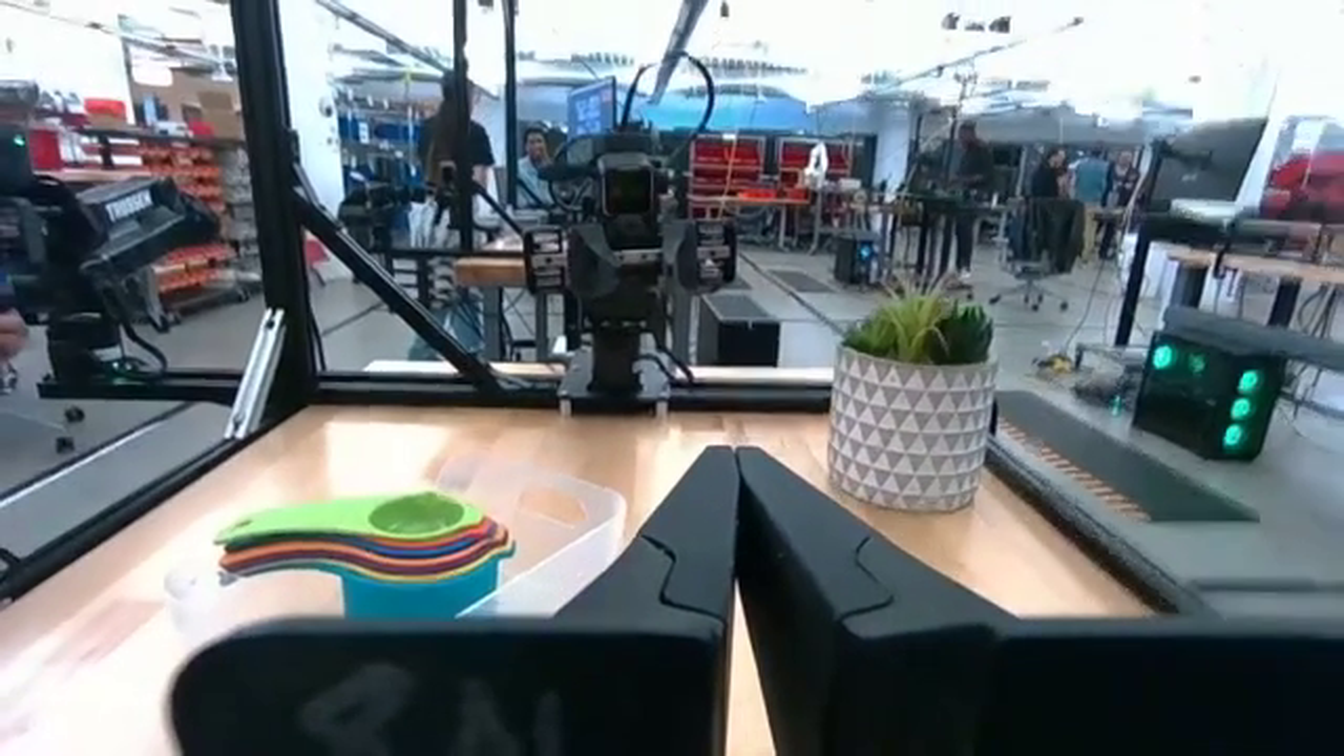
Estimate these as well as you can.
the potted plant width	12.4 centimeters.
longest side of the potted plant	17.9 centimeters.
distance camera to the potted plant	53.1 centimeters.
